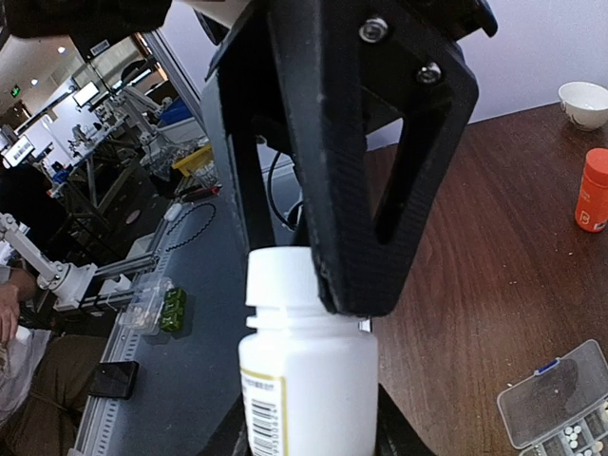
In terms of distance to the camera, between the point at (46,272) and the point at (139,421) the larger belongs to the point at (46,272).
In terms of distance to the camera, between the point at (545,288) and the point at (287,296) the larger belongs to the point at (545,288).
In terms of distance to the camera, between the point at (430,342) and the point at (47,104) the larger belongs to the point at (47,104).
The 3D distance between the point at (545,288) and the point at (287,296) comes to 0.398 meters.
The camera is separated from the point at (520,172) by 0.458 meters.
